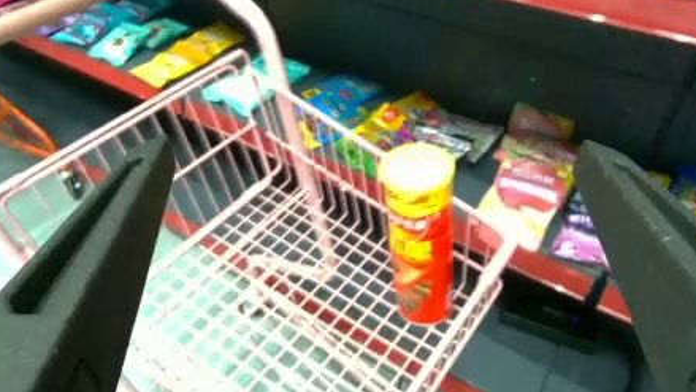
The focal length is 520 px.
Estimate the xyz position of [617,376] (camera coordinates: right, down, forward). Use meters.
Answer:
(0.537, 0.359, 1.036)

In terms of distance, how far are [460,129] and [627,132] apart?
28.7 centimetres

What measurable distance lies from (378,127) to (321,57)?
0.294 meters

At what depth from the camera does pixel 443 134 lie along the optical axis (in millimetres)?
980

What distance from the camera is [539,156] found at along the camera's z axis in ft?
2.937

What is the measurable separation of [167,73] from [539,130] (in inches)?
31.16

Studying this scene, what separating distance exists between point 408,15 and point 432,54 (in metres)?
0.090

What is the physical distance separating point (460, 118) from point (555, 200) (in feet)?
0.901

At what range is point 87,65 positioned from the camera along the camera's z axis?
4.023 ft

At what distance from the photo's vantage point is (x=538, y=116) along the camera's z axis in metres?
0.960

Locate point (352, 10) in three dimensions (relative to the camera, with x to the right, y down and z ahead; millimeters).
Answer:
(11, -380, 1042)

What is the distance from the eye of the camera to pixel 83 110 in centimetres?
172.2

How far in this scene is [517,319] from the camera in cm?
109.6

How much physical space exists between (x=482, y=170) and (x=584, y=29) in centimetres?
28.2

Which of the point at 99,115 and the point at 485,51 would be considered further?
the point at 99,115

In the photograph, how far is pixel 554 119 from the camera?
95.1 cm

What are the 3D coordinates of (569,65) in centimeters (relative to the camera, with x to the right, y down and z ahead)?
(38.3, -22.4, 88.2)

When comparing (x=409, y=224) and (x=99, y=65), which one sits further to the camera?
(x=99, y=65)

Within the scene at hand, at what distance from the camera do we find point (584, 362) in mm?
1058

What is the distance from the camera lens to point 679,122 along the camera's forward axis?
0.845 metres

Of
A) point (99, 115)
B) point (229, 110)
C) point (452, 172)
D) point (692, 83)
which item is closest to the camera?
point (452, 172)

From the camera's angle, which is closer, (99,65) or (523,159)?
(523,159)

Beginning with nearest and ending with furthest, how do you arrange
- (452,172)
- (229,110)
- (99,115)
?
1. (452,172)
2. (229,110)
3. (99,115)
